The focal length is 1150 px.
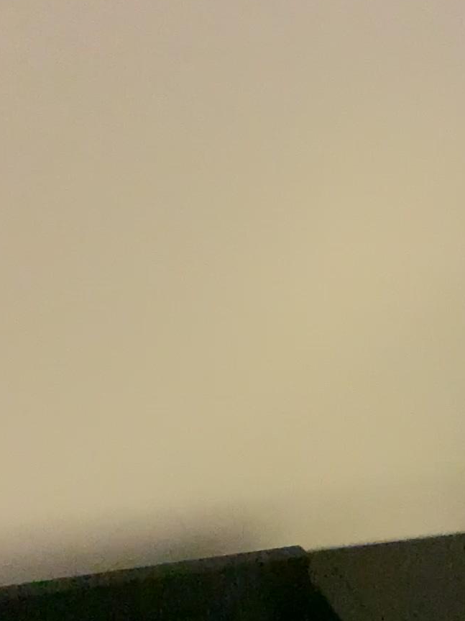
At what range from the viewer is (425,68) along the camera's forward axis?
3.87ft

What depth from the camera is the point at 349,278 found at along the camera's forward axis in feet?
4.03

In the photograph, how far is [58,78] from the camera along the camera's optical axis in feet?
3.55

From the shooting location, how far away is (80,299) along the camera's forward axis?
1.15 meters

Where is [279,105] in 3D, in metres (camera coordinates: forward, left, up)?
(1.15, -0.05, 0.20)

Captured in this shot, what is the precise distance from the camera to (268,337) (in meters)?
1.22

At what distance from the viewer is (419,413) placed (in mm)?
1307

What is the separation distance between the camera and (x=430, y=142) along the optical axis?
3.96 ft

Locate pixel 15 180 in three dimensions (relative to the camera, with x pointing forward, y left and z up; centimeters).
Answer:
(110, 20, 12)

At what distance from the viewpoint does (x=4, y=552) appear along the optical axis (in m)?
1.22

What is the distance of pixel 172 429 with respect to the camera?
1.23 m

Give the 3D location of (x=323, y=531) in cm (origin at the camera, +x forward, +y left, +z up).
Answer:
(132, -11, -26)
